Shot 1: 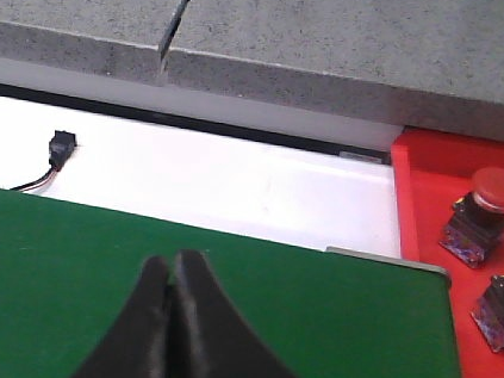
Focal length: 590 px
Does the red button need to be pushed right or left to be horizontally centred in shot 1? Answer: Left.
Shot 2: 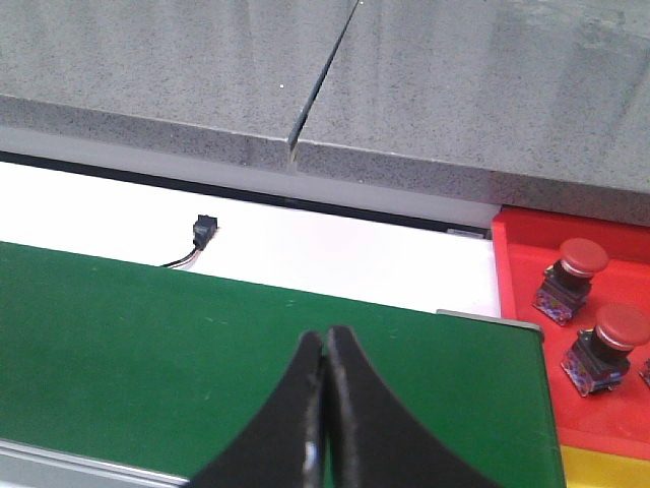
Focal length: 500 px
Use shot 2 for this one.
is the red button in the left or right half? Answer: Right.
